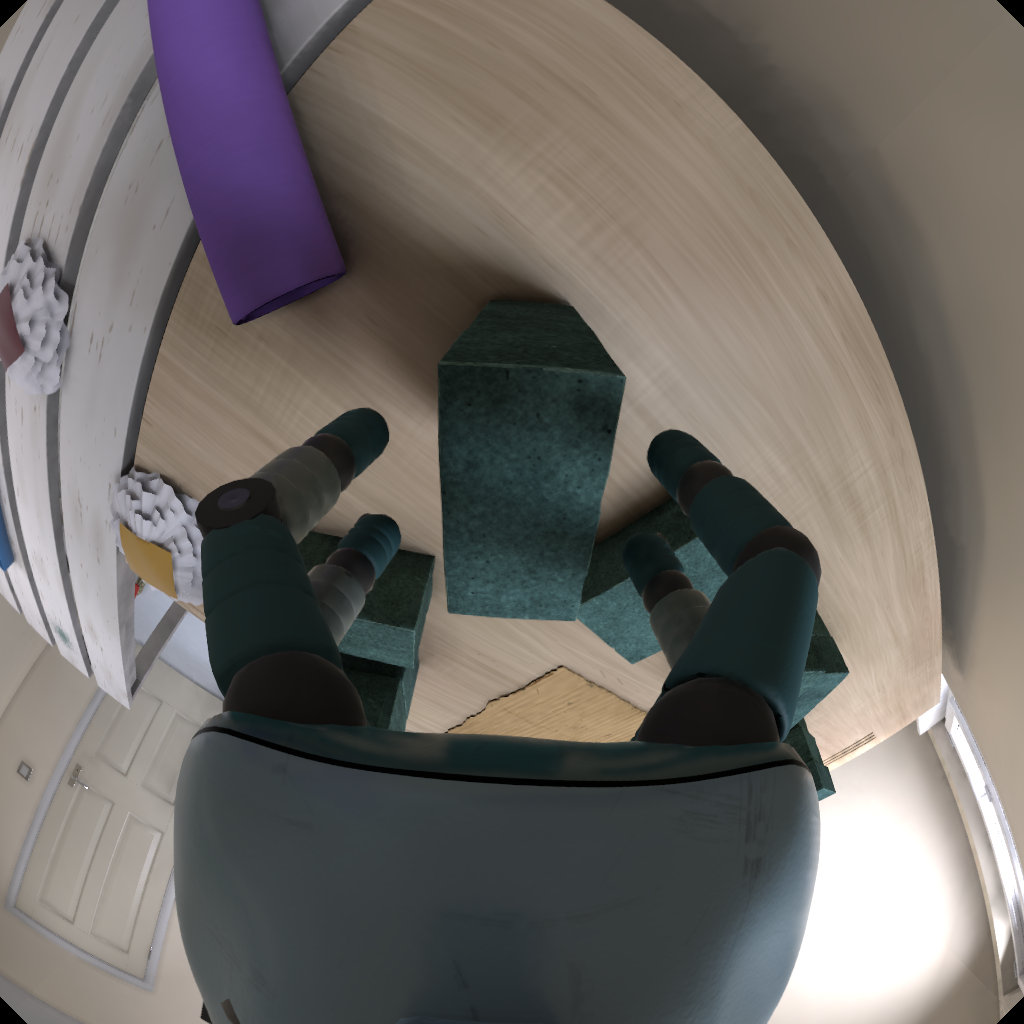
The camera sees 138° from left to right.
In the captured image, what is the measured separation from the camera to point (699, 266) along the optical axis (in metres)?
0.18

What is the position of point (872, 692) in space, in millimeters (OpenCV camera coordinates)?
(533, 267, 428)

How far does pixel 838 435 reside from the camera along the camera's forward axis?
8.84 inches

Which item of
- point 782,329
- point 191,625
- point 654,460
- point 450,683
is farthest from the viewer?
point 191,625

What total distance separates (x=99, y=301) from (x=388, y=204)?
0.804 feet

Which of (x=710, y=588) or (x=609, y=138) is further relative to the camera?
(x=710, y=588)

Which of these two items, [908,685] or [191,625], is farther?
[191,625]

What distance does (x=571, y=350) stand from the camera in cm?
10.6

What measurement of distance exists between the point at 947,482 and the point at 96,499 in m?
0.88

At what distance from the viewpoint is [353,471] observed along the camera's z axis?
0.328 feet

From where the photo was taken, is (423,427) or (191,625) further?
(191,625)

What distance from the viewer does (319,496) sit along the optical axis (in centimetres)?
8.6

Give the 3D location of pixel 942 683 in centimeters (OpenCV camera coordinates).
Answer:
(141.2, 56.3, 79.2)

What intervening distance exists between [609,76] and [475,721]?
547 millimetres

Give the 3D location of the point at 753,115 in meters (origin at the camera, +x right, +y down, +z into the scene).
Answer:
(0.167, -0.274, 0.166)

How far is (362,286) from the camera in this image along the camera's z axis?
194mm

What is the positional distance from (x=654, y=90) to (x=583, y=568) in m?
0.23

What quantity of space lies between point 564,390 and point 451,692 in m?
0.38

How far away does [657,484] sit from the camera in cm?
25.5

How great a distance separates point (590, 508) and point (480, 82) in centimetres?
21.0

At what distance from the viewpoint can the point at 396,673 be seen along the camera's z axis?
0.29 metres

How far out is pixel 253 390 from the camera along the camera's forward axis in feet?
0.74

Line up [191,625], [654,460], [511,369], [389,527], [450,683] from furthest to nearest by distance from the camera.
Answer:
[191,625] → [450,683] → [389,527] → [654,460] → [511,369]
